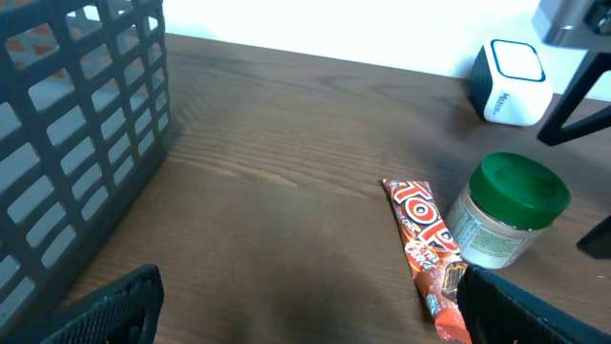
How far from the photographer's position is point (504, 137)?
442 millimetres

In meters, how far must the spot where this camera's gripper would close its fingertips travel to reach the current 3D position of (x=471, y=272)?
0.049

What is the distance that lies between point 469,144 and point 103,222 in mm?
424

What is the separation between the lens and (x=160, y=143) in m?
0.301

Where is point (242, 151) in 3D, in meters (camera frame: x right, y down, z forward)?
(-0.074, -0.024, 0.354)

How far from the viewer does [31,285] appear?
17.1 cm

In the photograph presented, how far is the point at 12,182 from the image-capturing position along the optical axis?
144 mm

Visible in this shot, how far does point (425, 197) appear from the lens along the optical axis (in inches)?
11.81

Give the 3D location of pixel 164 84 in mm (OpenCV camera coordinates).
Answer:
(-127, -79, 275)

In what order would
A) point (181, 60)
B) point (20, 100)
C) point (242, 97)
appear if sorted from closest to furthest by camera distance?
point (20, 100)
point (242, 97)
point (181, 60)

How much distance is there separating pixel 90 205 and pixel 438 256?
262mm

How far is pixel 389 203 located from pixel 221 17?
0.462 meters

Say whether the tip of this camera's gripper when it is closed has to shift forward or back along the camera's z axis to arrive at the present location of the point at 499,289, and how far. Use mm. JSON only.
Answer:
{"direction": "back", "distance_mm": 21}

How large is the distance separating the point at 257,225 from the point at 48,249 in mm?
147

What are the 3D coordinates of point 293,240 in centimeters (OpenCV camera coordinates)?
(-1.2, 6.0, 27.4)

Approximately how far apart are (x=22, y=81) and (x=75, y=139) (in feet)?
0.151

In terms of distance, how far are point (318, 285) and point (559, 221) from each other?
0.908ft

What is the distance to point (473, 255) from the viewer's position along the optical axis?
0.268m

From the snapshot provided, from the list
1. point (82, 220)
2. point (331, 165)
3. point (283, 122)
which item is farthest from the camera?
point (283, 122)

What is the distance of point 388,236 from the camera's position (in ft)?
0.946

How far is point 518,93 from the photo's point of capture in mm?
429

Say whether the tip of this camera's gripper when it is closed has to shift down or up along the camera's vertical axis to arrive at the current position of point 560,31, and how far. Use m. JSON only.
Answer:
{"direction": "up", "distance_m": 0.097}

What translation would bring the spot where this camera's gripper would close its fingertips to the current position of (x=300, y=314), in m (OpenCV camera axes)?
(-0.004, 0.070, 0.131)

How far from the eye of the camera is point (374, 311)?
235 mm

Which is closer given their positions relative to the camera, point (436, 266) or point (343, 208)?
point (436, 266)

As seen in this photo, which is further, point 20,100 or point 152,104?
point 152,104
